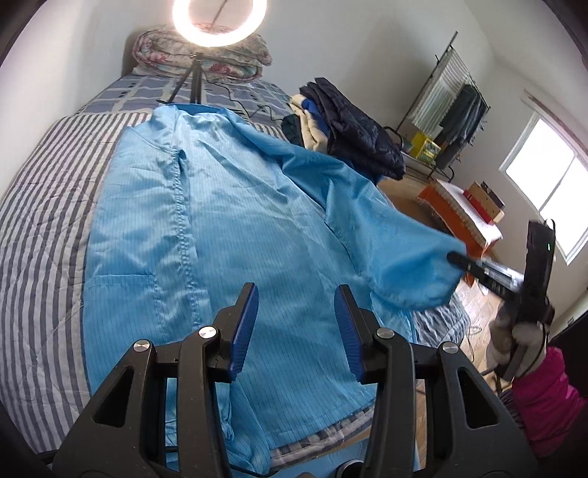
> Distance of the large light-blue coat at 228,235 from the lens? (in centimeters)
30.8 centimeters from the camera.
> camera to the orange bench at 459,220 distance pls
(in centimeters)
It's about 137.2 centimeters away.
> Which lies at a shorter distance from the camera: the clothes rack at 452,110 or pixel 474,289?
Pretty sure it's pixel 474,289.
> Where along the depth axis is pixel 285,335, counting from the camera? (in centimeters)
24.1 centimeters, roughly.
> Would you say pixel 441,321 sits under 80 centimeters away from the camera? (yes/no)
yes
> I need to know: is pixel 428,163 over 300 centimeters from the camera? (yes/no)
no
